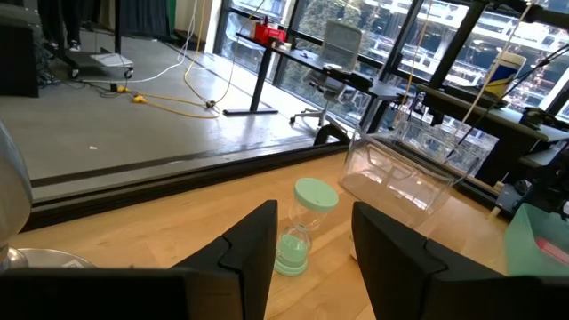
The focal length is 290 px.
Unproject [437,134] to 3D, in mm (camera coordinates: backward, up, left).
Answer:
(-614, 61, -323)

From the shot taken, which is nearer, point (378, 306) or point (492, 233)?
point (378, 306)

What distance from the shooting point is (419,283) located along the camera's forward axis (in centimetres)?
6.0

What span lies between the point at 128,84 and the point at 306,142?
1.87m

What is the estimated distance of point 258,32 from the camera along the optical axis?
2.59m

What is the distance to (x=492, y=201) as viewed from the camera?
2.031ft

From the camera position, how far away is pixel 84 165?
163.1 cm

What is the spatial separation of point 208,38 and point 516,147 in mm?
4868

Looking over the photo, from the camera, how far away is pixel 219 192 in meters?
0.39

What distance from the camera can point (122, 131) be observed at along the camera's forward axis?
2.08m

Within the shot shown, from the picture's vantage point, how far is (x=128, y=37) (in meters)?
4.38

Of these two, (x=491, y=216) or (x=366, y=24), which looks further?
(x=366, y=24)

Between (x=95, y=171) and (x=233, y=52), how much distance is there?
3.58 meters

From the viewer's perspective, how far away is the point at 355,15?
341.8 cm

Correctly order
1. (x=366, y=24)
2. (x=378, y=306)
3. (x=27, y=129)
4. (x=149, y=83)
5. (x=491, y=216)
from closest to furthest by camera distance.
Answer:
(x=378, y=306) < (x=491, y=216) < (x=27, y=129) < (x=149, y=83) < (x=366, y=24)

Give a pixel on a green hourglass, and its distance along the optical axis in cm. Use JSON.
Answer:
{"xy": [302, 226], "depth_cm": 28.6}

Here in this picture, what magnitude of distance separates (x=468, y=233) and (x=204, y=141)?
2.07 meters

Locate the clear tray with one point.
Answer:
[401,169]

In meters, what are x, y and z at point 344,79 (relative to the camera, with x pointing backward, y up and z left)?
(-2.019, 0.586, -0.403)
